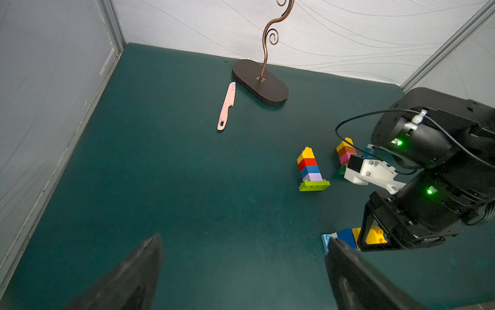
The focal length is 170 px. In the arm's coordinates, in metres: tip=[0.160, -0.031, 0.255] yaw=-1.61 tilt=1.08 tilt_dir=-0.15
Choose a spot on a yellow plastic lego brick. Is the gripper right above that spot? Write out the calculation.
Yellow plastic lego brick: at (306, 154)
Going straight down, the gripper lands at: (217, 269)
Offset right in the picture ≈ 0.199 m
Offset up in the picture ≈ 0.223 m
Picture right, in the arm's axes = (cos(yaw), sin(yaw)) = (cos(-1.61), sin(-1.61)) = (-0.039, -0.999)
Picture up, in the arm's axes = (-sin(yaw), cos(yaw)) = (0.999, -0.039)
Move = offset right × picture right + offset up × picture up = 0.199 × (-0.039, -0.999) + 0.223 × (0.999, -0.039) = (0.215, -0.207) m
Target = tip + move = (0.160, -0.031) + (0.215, -0.207) = (0.375, -0.238) m
Length of the move = √(0.215² + (-0.207)²) = 0.298 m
Lined up (within 0.02 m)? 0.298 ≥ 0.02, so no
